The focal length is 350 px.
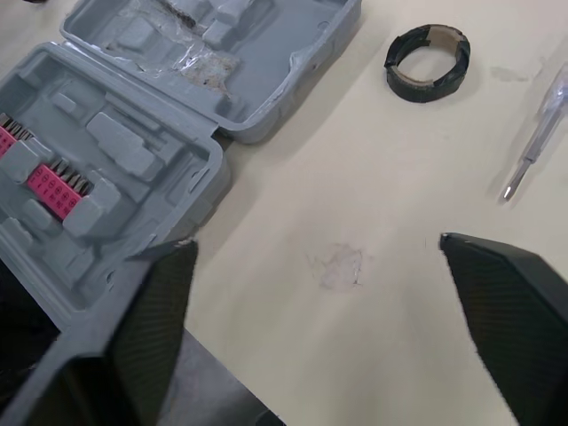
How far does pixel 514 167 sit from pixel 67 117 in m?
0.271

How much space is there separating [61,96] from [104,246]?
126 millimetres

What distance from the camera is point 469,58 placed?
17.7 centimetres

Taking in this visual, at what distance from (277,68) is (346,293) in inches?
5.31

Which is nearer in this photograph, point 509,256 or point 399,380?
point 509,256

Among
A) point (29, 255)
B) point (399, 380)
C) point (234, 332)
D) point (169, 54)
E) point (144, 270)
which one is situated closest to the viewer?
point (144, 270)

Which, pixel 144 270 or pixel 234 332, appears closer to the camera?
pixel 144 270

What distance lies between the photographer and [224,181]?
181mm

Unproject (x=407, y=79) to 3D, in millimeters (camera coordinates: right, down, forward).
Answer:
(64, -71, 181)

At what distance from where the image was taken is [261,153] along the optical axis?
0.643 feet

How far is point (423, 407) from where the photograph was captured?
138mm

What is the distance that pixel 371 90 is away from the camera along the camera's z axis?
0.195 m

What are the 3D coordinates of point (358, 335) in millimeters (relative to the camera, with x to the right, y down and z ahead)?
(32, 53, 153)

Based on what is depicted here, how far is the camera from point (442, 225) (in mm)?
161

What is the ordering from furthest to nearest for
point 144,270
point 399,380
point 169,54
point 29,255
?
point 169,54 > point 29,255 > point 399,380 > point 144,270

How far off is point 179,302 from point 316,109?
0.476ft

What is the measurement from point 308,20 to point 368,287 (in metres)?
0.165

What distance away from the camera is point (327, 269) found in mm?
166

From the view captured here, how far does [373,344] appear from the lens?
0.150 m

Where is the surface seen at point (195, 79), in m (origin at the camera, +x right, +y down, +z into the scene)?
(-0.057, -0.086, 0.219)

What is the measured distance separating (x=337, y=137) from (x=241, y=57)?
0.278 ft

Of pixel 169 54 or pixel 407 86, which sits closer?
pixel 407 86

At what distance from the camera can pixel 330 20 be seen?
211 millimetres
